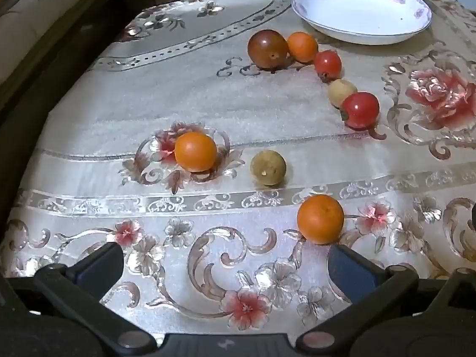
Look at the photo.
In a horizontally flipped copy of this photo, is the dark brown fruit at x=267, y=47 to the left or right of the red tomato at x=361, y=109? Right.
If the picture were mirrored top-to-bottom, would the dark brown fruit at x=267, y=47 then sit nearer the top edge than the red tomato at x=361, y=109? No.
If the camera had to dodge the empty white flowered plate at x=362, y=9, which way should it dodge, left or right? Left.
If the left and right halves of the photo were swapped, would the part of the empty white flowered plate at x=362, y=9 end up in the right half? No.
